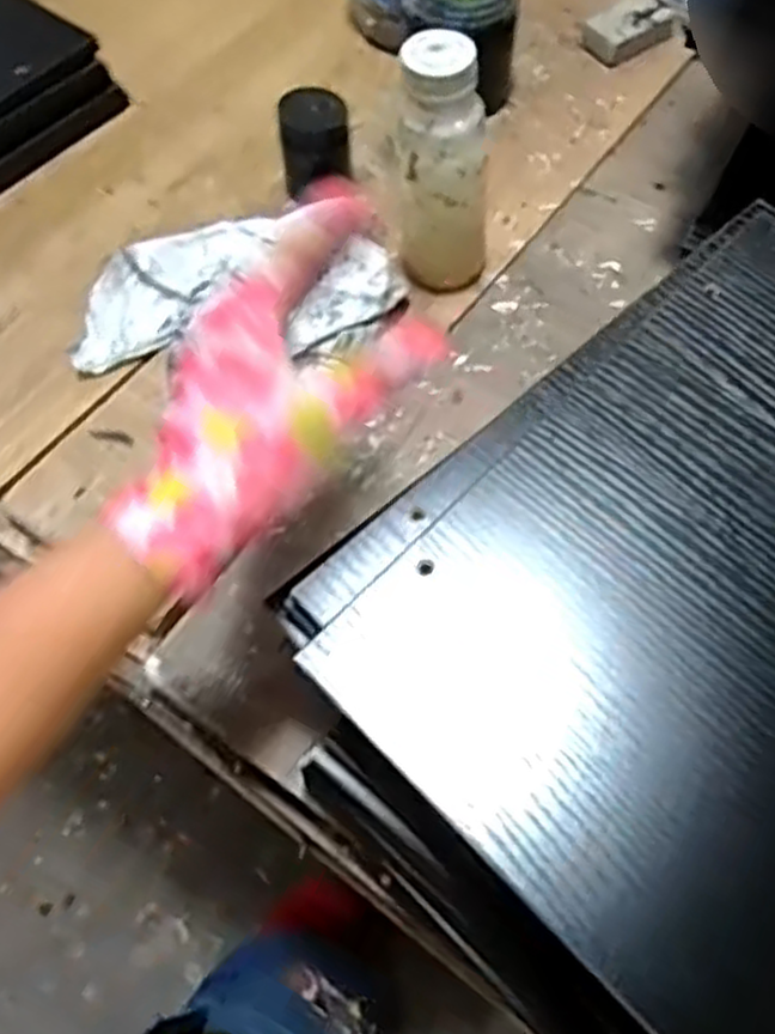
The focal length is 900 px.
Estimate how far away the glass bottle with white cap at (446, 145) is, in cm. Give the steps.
Edges: (441, 29), (440, 293)
Actual span ≈ 16.2 cm
Span in pixels = √((441 − 440)² + (293 − 29)²) = 264 px
Distance = focal length × actual span / span in pixels = 900 × 16.2 / 264 = 55.2 cm
